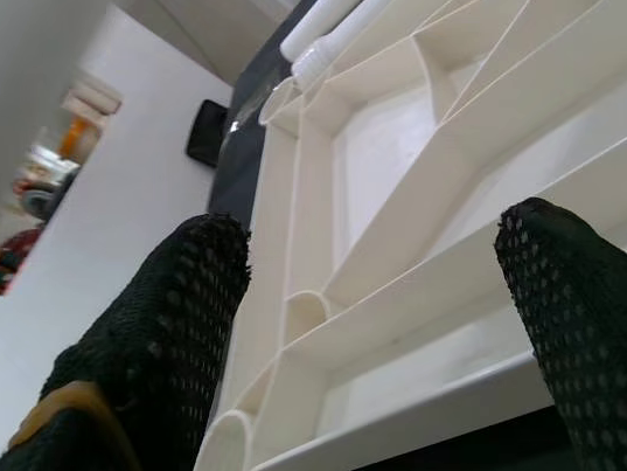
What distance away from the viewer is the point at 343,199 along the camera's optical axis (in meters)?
0.27

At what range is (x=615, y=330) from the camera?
0.199 feet

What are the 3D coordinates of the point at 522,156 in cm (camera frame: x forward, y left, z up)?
(16.2, -7.3, 2.8)

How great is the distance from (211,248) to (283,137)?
28.7 cm

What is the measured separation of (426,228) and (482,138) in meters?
0.04

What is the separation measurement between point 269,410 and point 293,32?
0.972ft

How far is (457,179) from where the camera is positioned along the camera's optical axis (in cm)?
17.6

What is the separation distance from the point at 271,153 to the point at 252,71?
35.1 centimetres

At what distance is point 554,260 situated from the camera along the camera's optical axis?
0.244 ft

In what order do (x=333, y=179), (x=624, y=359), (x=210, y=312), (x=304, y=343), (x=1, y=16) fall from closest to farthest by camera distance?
(x=624, y=359) → (x=210, y=312) → (x=1, y=16) → (x=304, y=343) → (x=333, y=179)

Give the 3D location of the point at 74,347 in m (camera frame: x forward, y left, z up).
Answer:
(0.060, 0.029, -0.014)

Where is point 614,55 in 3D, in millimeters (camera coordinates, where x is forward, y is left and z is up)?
(142, -94, 56)

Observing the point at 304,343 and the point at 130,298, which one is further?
the point at 304,343

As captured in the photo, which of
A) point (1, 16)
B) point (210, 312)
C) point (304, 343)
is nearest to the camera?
point (210, 312)

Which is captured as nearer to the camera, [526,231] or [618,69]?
[526,231]

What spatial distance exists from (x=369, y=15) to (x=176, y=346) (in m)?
0.29

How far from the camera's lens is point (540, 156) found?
156 mm

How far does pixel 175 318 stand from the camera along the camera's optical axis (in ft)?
0.22

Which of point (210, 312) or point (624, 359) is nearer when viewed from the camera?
point (624, 359)

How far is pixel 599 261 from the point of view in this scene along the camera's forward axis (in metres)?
0.07

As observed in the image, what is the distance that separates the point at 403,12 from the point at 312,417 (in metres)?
0.24

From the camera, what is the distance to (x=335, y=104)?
0.32 m

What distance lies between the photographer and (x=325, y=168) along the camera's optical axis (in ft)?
1.00
